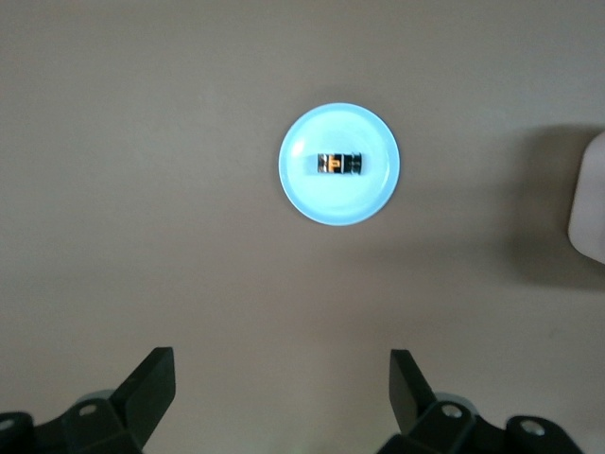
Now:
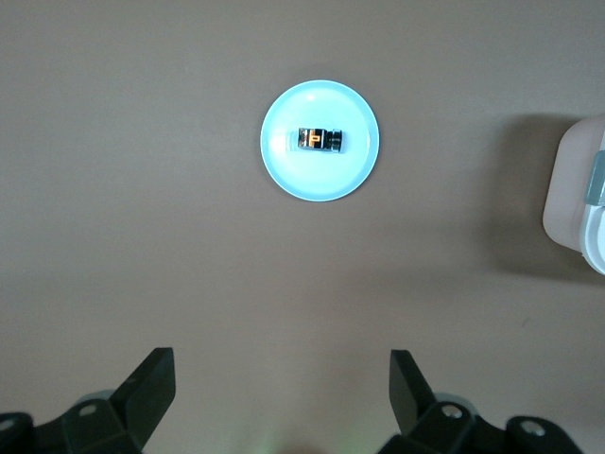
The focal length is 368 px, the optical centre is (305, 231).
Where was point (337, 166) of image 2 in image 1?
[357, 189]
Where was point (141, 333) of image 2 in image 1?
hidden
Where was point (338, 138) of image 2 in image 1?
[358, 162]
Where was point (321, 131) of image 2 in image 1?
[341, 156]
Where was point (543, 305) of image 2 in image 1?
[569, 315]
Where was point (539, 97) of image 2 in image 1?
[561, 109]
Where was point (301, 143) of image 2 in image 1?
[320, 168]
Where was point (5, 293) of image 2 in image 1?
[33, 327]
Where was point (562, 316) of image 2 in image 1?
[590, 325]
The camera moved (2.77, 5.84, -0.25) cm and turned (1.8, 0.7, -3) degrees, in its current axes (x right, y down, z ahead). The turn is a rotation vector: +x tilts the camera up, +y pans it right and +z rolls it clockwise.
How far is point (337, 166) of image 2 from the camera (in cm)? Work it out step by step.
Match in image 1: (357, 189)
Lens distortion: small
Corrected for the turn = (357, 189) rotated by (-1.8, -0.7, 3) degrees = (354, 203)
Disparity in y = 203 - 166 = 37 px
Pixels from centre = 203 - 231 = -28 px
Depth = (focal length * move down - pixels from centre * move ahead) / disparity = (368 * 5.84 - (-28) * (-0.25)) / 37 = (2149.12 - 7) / 37 = 2142.12 / 37 = 57.9 cm
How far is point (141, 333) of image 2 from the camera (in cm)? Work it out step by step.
Match in image 1: hidden, so can't triangulate
Depth: about 66.1 cm
